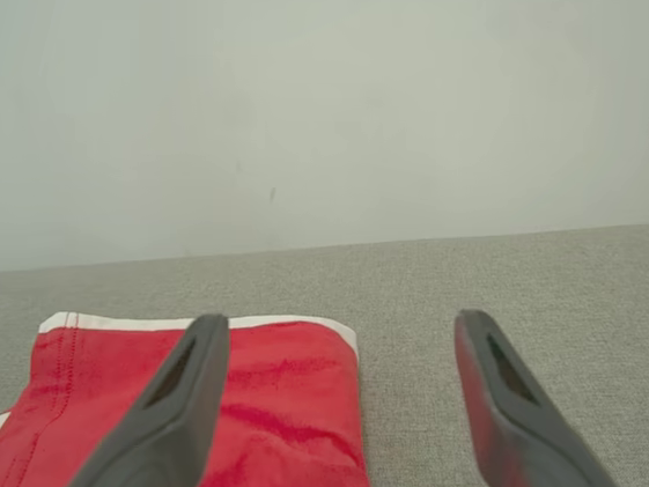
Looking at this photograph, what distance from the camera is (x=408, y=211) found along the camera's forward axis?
659mm

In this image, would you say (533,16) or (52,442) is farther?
(533,16)

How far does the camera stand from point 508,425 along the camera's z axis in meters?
0.08

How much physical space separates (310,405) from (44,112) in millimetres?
591

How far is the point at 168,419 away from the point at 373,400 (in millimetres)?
210

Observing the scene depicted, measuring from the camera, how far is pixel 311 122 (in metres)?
0.64

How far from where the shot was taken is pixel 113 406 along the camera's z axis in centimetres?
25.0

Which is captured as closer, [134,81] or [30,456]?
[30,456]

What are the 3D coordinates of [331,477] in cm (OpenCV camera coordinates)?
(0.2, 8.7, 20.1)

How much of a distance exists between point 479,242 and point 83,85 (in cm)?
47.7

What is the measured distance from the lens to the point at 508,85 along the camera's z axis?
1.954 feet

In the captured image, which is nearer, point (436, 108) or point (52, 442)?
point (52, 442)

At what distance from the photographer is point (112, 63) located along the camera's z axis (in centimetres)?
65.4

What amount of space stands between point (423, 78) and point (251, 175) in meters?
0.22

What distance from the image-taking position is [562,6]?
0.56m

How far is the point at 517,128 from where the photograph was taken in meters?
0.61

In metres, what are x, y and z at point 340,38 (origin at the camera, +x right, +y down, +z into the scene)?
(0.018, -0.208, 0.607)

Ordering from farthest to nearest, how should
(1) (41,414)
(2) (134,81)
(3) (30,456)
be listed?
(2) (134,81)
(1) (41,414)
(3) (30,456)

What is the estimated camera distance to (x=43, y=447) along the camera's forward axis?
0.23m

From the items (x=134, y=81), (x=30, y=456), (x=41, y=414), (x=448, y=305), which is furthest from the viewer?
(x=134, y=81)

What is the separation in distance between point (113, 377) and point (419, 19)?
47.4 centimetres

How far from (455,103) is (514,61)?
0.07 m

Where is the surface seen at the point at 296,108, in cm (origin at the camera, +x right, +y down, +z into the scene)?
(-2.9, -14.5, 63.9)
